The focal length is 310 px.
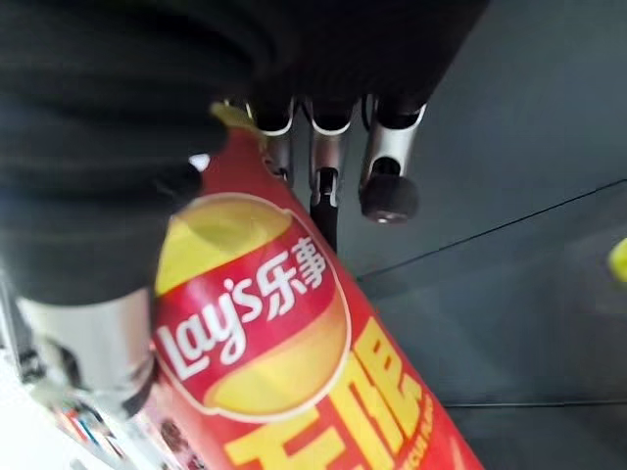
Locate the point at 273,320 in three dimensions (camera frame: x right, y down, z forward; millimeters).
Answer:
(-6, 18, 80)

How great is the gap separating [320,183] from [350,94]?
7.8 cm

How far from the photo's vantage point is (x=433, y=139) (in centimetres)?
26.7

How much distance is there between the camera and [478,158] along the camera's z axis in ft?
0.862

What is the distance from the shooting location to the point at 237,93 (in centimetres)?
5.4

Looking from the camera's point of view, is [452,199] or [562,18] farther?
[452,199]

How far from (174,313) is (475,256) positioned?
1.084 feet

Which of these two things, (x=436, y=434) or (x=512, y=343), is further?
(x=512, y=343)

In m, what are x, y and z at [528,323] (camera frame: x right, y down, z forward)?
(0.263, 0.084, 0.355)

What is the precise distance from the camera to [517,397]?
1.463 feet

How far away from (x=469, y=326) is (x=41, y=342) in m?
0.433

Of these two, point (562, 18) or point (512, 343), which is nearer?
point (562, 18)

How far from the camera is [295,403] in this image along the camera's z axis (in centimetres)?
7.7

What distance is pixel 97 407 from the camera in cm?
7.2

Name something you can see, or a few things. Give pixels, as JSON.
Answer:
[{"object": "red can", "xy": [294, 352]}]

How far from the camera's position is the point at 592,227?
264mm

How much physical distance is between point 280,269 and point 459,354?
444 mm

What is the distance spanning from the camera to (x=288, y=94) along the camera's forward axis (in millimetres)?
73
